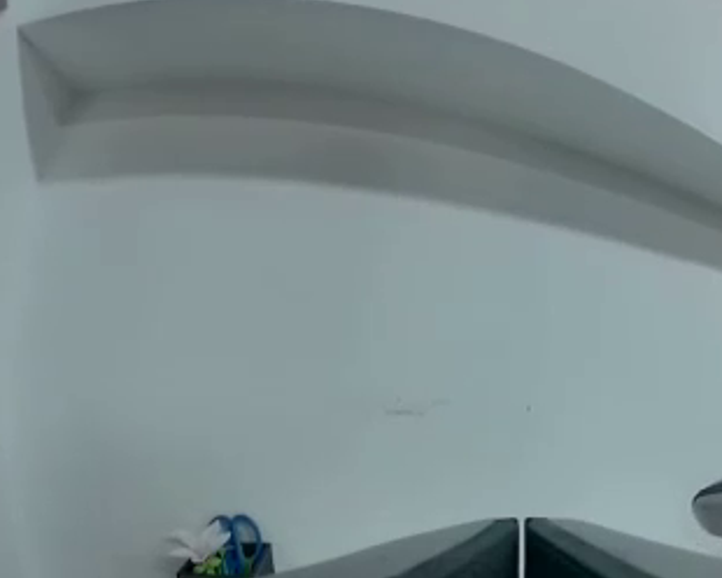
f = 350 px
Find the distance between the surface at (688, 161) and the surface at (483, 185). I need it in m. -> 0.391 metres
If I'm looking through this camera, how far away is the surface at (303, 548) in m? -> 0.395 metres
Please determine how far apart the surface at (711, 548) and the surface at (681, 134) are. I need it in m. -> 0.842 metres
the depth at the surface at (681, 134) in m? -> 0.382 metres
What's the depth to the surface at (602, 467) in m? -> 0.405 metres
